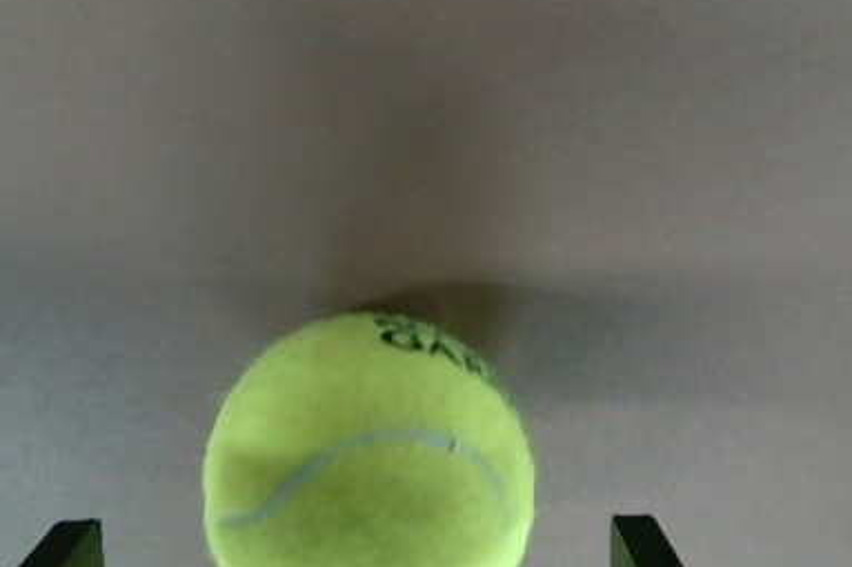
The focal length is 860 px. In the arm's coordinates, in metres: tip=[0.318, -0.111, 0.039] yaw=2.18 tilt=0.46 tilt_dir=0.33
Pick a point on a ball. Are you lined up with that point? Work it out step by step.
Ball: pixel (370, 483)
Going straight down, the gripper lands at: (358, 532)
Offset right in the picture ≈ 0.005 m
Offset up in the picture ≈ 0.022 m
Picture right, in the arm's axes = (cos(yaw), sin(yaw)) = (cos(2.18), sin(2.18)) = (-0.572, 0.820)
Picture up, in the arm's axes = (-sin(yaw), cos(yaw)) = (-0.820, -0.572)
Move = offset right × picture right + offset up × picture up = 0.005 × (-0.572, 0.820) + 0.022 × (-0.820, -0.572) = (-0.021, -0.008) m
Target = tip + move = (0.318, -0.111) + (-0.021, -0.008) = (0.297, -0.119) m
Distance to move = √((-0.021)² + (-0.008)²) = 0.022 m
Lined up (within 0.02 m)? 0.022 ≥ 0.02, so no
